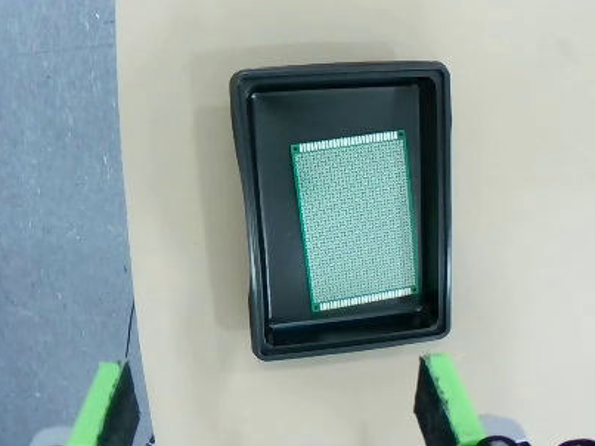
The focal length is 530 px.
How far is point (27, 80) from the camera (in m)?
1.13
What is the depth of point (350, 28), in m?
0.34
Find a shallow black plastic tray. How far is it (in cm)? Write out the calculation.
Location: (284, 108)
Opposite edges: (337, 64), (359, 348)
Size in pixels = √((359 - 337)² + (348 - 64)²) = 285 px
Actual size ≈ 18.8 cm
Distance = focal length · actual size / size in pixels = 530 · 18.8 / 285 = 35.0 cm
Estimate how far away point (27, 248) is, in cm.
120.6
